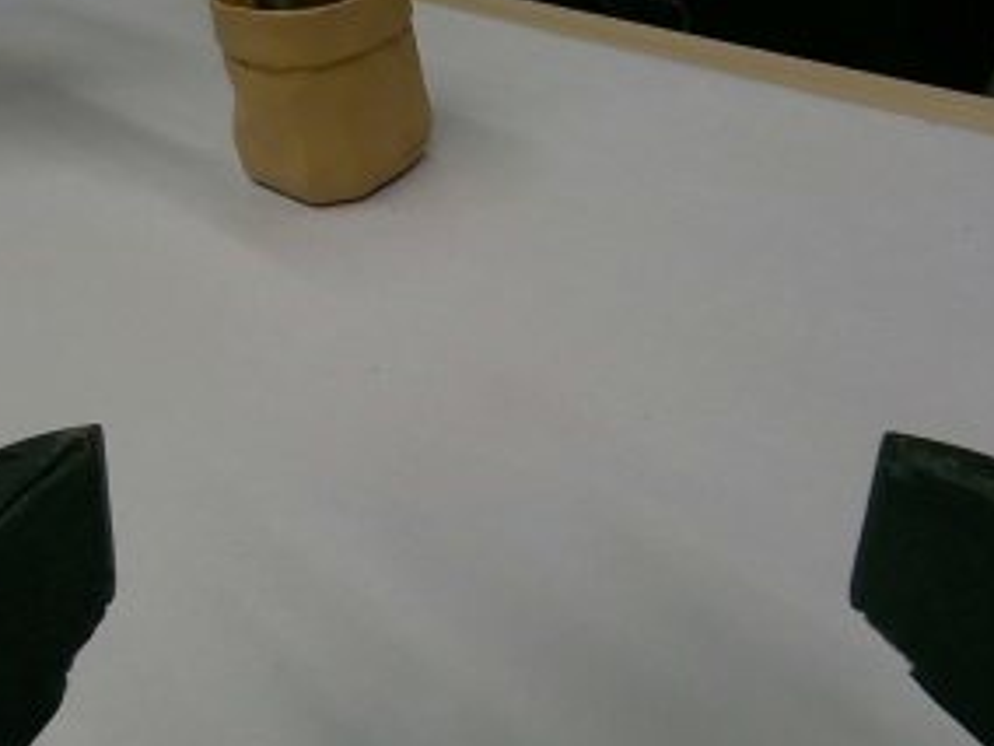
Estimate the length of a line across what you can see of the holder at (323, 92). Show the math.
Real size ≈ 7.4 cm
Opposite edges: (236, 98), (419, 66)
Apparent size = √((419 − 236)² + (98 − 66)²) = 186 px
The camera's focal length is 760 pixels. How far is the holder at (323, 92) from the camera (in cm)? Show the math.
Depth = focal length × real size / apparent size = 760 × 7.4 / 186 = 30.2 cm
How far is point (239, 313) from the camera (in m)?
0.269
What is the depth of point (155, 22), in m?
0.505
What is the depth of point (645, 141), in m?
0.341
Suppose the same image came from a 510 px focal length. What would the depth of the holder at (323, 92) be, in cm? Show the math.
Depth = focal length × real size / apparent size = 510 × 7.4 / 186 = 20.3 cm
